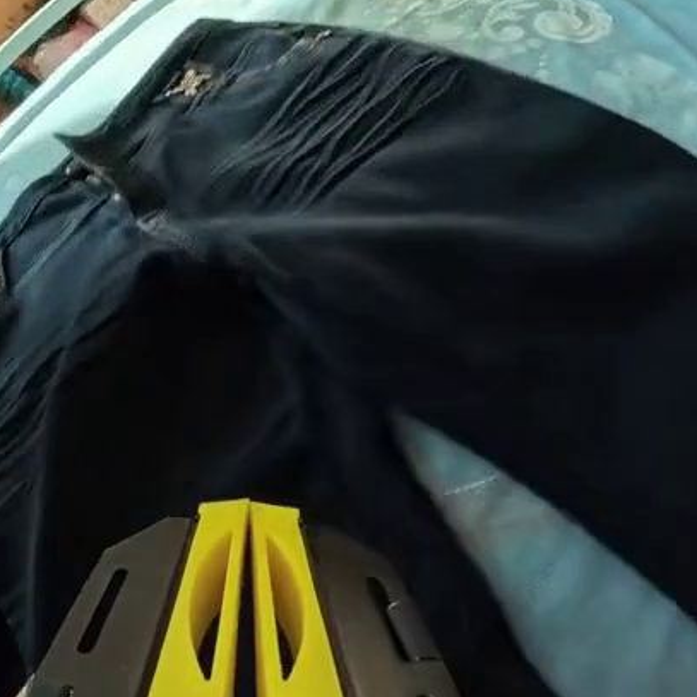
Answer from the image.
Q1. How much distance lies between the spot at (x=509, y=401) and the black jeans at (x=512, y=303), point to point?
(A) 11.8 centimeters
(B) 5.4 centimeters
A1. (B)

Q2. The spot at (x=646, y=577) and the spot at (x=382, y=434): distance?
(A) 14.5 centimeters
(B) 24.6 centimeters
A2. (A)

Q3. distance from camera to the black jeans at (x=512, y=303)?
(A) 25.7 centimeters
(B) 41.6 centimeters
A3. (A)

